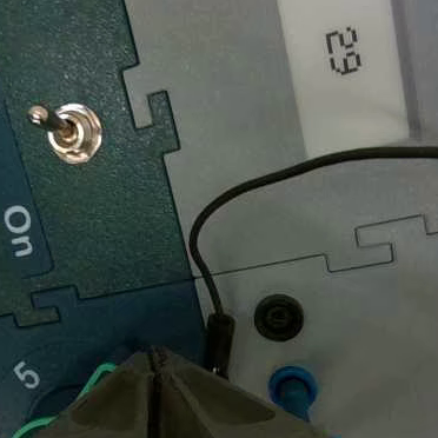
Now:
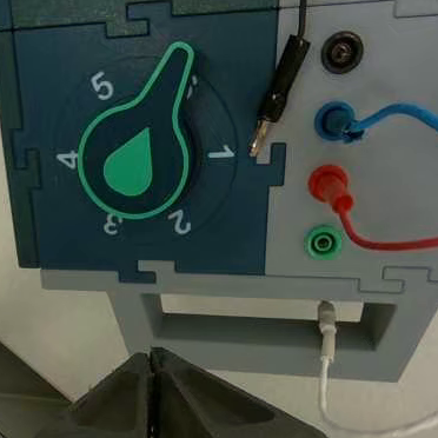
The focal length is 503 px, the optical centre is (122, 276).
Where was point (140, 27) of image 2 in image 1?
[50, 314]
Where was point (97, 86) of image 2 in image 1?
[21, 376]
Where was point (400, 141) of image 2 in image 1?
[381, 402]
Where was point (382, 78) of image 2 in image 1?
[336, 338]
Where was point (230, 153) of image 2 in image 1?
hidden
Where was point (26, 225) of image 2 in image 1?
out of view
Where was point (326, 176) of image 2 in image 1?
out of view
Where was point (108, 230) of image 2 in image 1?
out of view
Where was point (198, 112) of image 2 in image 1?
hidden
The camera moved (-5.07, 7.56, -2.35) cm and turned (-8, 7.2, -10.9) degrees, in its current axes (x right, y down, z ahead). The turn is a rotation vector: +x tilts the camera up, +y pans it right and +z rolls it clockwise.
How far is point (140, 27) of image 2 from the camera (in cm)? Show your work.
Match in image 1: (50, 314)
Lens distortion: small
With the camera's turn undone = (50, 314) rotated by (8, -7.2, 10.9) degrees = (-15, 223)
Shift in y = 223 − 27 = 196 px
Pixels from centre = 223 − 276 = -53 px
Depth = (focal length × move down − pixels from centre × move ahead) ÷ shift = (503 × 7.56 − (-53) × (-2.35)) ÷ 196 = (3802.68 − 124.55) ÷ 196 = 3678.13 ÷ 196 = 18.8 cm
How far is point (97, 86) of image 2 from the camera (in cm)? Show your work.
Match in image 1: (21, 376)
Lens distortion: small
With the camera's turn undone = (21, 376) rotated by (8, -7.2, 10.9) degrees = (-55, 280)
Shift in y = 280 − 86 = 194 px
Pixels from centre = 280 − 276 = 4 px
Depth = (focal length × move down − pixels from centre × move ahead) ÷ shift = (503 × 7.56 − 4 × (-2.35)) ÷ 194 = (3802.68 − (-9.4)) ÷ 194 = 3812.08 ÷ 194 = 19.6 cm
